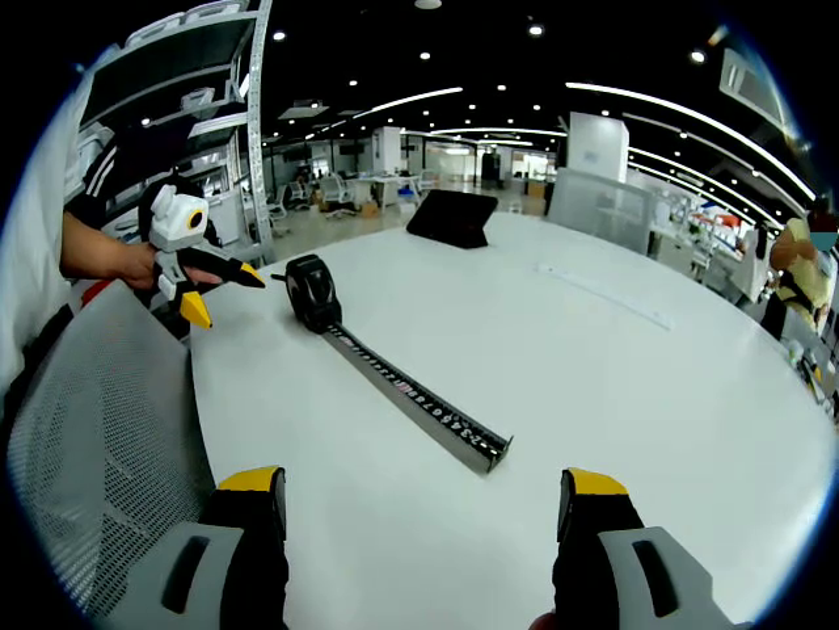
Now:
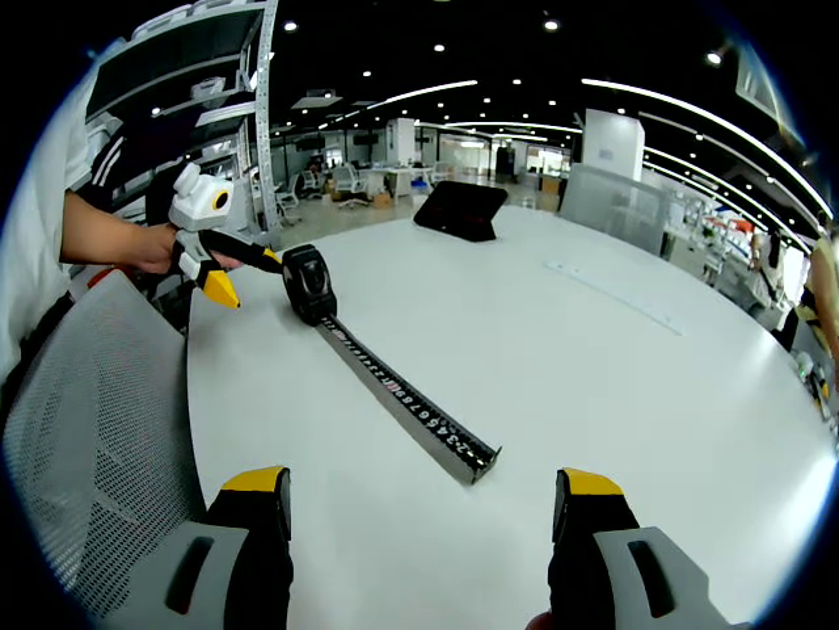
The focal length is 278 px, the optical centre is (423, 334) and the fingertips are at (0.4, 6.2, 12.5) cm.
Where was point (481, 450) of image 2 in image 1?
[494, 440]
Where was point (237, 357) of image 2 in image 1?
[243, 365]
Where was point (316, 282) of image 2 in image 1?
[322, 291]
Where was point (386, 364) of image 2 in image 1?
[395, 367]
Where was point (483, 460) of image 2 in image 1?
[496, 449]
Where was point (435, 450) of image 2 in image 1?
[451, 444]
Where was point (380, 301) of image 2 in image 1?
[383, 307]
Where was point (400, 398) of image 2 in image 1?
[413, 398]
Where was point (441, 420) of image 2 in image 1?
[453, 416]
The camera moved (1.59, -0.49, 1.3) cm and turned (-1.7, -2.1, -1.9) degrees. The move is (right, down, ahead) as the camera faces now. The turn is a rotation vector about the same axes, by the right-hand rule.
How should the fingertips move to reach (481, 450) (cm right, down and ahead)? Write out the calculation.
In image 1: (494, 440)
Lens distortion: small
With the camera's turn undone = (494, 440) rotated by (1.7, 2.1, 1.9) degrees = (501, 434)
Shift in x = 501 - 481 = 20 px
Pixels from centre = 501 - 423 = 78 px
Depth = (focal length * move right - pixels from centre * move ahead) / shift = (278 * 1.59 - 78 * 1.3) / 20 = (442.02 - 101.4) / 20 = 340.62 / 20 = 17.0 cm
Right of the camera ≈ 3.9 cm
Down from the camera ≈ 7.7 cm
From the fingertips = (right, down, depth) - fingertips = (3.9, 7.7, 17.0) - (0.4, 6.2, 12.5) = (3.5, 1.5, 4.5) cm
If I closed now, would that point be between the fingertips? no
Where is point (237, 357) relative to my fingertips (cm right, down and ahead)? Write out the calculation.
In image 1: (243, 365)
Lens distortion: too large to triangulate
Depth ≈ 26.5 cm
Right of the camera ≈ -21.1 cm
Down from the camera ≈ 2.6 cm
From the fingertips = (right, down, depth) - fingertips = (-21.1, 2.6, 26.5) - (0.4, 6.2, 12.5) = (-21.5, -3.6, 14.0) cm
If I closed now, would that point be between the fingertips? no
